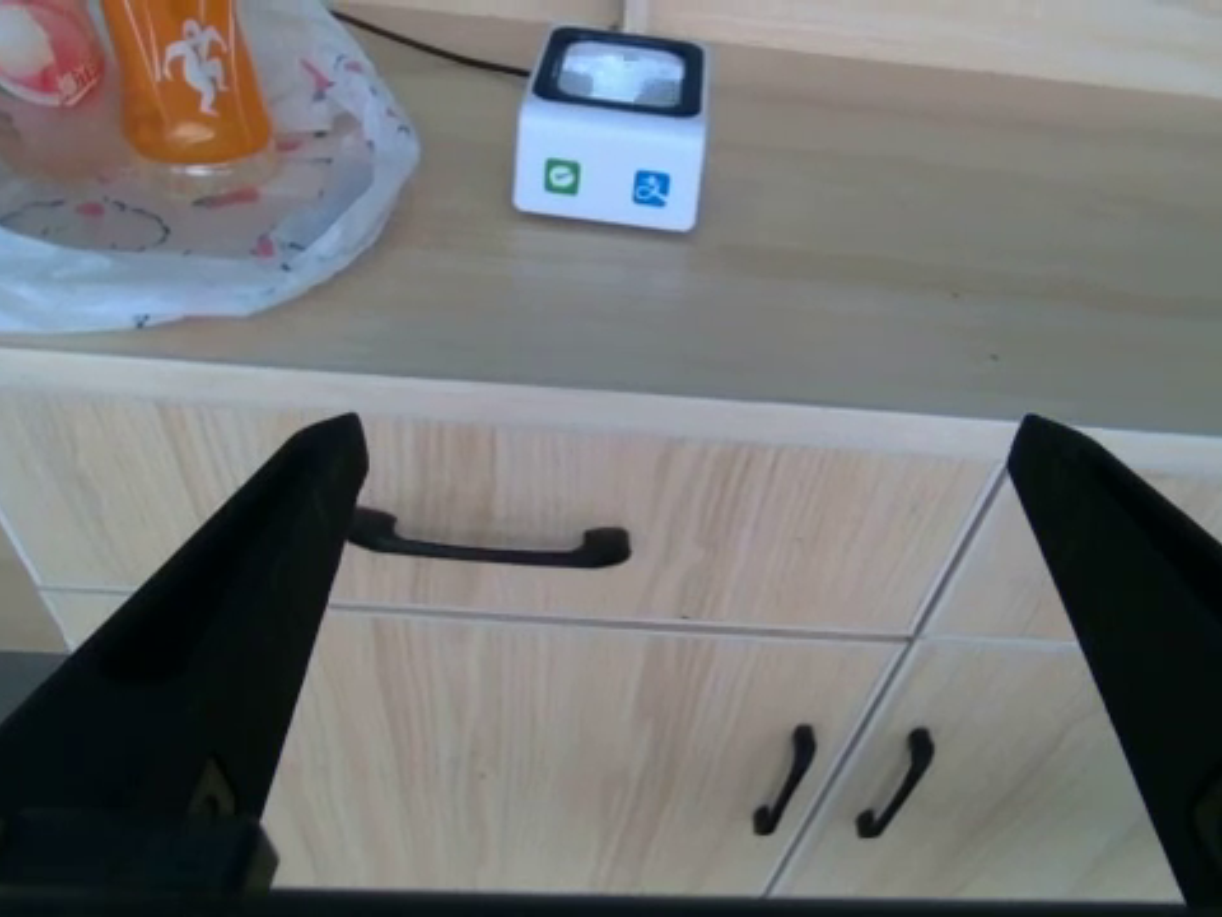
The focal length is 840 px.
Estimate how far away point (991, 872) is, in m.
0.659
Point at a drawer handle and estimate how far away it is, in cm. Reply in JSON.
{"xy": [602, 551], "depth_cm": 37.8}
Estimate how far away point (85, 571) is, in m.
0.403
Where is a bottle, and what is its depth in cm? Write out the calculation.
Position in the image: (194, 118)
Endpoints: (124, 103), (254, 81)
Apparent span = sqrt((254 - 124)^2 + (103 - 81)^2) = 132 px
Real span ≈ 5.9 cm
Depth = focal length * real span / apparent span = 840 * 5.9 / 132 = 37.5 cm
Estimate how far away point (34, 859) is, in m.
0.062
